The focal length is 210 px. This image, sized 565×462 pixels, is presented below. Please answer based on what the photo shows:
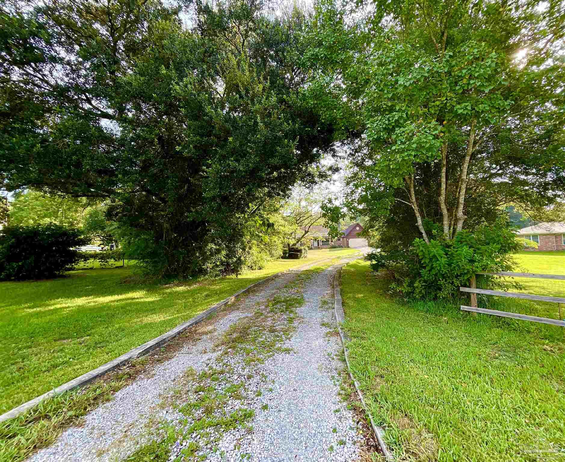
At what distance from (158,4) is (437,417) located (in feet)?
42.2

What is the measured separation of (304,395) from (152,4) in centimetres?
1219

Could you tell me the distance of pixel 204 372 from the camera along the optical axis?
328 centimetres

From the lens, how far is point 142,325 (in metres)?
5.11

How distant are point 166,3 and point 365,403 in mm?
12737

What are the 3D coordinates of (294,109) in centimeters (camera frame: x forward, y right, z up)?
(738, 41, 422)

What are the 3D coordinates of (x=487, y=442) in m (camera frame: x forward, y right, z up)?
(1.88, 1.82, -1.87)

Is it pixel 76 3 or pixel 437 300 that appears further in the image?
pixel 76 3

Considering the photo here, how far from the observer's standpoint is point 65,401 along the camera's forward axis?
2625mm

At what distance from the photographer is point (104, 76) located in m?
6.73

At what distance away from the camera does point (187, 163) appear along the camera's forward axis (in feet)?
26.3

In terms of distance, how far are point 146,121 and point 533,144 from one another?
1136cm

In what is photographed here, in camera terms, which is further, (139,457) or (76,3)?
(76,3)

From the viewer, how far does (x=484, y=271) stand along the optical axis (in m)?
4.88

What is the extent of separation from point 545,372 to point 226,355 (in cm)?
460

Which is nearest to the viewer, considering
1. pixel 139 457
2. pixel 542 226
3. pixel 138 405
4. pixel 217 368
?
pixel 139 457

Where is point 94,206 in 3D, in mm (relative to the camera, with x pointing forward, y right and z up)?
(14516, -12821, 1653)

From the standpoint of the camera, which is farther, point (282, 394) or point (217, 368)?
point (217, 368)

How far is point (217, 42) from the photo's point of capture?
7.76 metres

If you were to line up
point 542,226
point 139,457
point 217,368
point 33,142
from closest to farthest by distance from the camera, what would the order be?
1. point 139,457
2. point 217,368
3. point 33,142
4. point 542,226

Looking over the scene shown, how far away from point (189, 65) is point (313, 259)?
63.2 feet

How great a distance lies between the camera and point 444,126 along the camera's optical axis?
184 inches

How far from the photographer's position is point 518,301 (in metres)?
6.07
